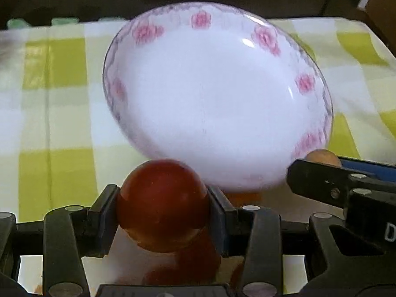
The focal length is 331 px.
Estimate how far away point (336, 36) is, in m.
0.343
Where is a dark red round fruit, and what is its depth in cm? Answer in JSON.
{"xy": [164, 205], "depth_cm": 12.8}
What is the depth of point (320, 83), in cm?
26.2
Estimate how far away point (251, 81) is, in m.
0.288
